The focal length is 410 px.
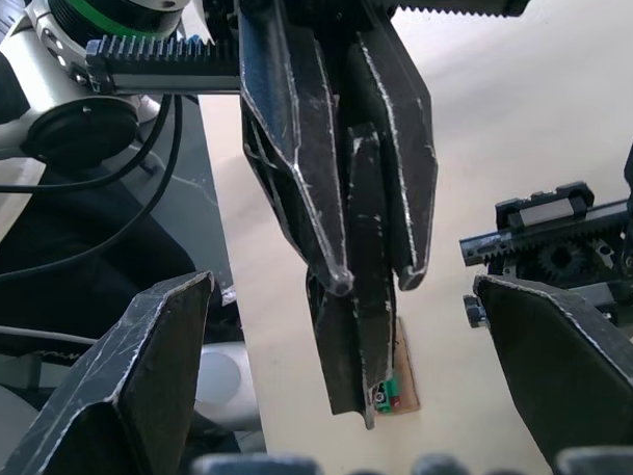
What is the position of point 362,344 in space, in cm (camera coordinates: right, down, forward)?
(1.0, 2.4, 8.9)

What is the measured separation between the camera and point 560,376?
0.071 m

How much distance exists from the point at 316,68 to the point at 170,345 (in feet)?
0.196

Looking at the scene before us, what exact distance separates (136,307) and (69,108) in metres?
0.205

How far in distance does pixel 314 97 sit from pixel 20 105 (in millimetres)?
227

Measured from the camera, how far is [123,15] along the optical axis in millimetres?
202

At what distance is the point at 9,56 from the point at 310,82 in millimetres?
235

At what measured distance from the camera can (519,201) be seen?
0.523ft

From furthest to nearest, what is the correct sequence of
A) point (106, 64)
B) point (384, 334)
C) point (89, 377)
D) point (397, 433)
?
point (397, 433) → point (106, 64) → point (384, 334) → point (89, 377)

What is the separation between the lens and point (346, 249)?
69 mm

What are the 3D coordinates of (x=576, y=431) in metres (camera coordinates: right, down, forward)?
(0.043, 0.032, 0.066)

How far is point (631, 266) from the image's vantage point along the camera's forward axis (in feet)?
0.429

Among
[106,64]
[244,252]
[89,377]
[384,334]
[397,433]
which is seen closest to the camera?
[89,377]

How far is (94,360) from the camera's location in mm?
64

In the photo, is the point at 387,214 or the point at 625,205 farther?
the point at 625,205

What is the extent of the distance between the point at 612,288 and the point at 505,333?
0.074 meters

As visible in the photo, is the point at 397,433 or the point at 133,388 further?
the point at 397,433

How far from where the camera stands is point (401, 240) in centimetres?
7.4

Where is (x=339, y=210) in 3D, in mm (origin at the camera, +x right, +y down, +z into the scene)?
(4, -5, 70)

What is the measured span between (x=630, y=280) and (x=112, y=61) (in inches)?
7.03

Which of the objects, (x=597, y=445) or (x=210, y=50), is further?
(x=210, y=50)

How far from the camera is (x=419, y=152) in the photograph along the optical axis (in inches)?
2.96

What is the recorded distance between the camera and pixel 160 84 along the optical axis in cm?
13.2
